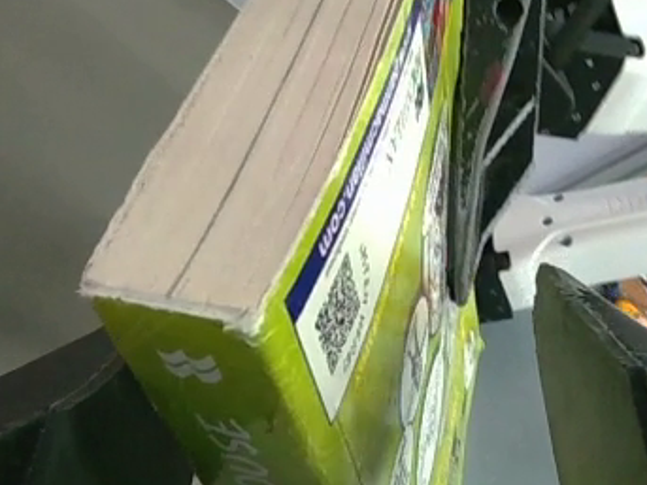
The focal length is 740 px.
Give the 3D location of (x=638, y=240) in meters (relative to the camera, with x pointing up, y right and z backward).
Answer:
(0.001, 0.198, -0.452)

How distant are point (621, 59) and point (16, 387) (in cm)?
30.2

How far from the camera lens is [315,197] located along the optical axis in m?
0.088

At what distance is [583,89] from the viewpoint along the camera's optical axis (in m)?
0.331

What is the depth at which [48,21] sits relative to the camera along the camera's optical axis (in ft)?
1.679

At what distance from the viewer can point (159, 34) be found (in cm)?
58.4

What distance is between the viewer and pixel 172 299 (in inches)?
3.16

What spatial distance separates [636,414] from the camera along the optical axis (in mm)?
88

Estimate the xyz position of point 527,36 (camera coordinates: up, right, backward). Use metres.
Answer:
(0.063, 0.063, -0.219)

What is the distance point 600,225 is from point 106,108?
1.125 ft

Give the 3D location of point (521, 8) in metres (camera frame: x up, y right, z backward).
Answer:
(0.064, 0.054, -0.195)

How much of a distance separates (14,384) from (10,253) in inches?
14.32

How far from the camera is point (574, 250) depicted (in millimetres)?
466

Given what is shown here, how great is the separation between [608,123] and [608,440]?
0.927ft

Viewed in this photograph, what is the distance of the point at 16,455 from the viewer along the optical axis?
0.229 ft

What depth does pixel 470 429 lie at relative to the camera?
648 mm

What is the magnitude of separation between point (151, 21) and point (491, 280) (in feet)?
1.099
